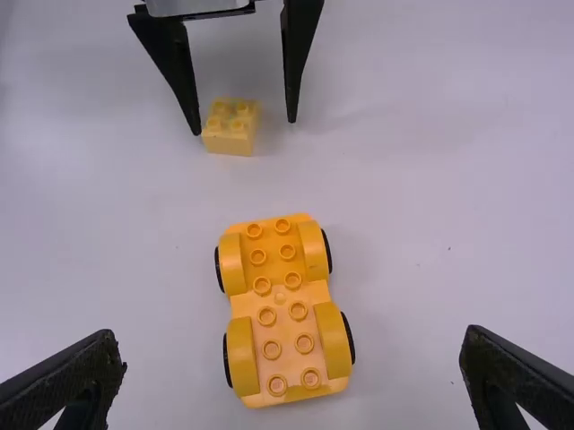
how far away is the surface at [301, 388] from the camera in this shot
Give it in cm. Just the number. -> 15.7
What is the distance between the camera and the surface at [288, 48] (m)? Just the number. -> 0.206
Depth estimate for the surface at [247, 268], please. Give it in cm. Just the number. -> 18.3
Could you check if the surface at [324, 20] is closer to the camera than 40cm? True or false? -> true
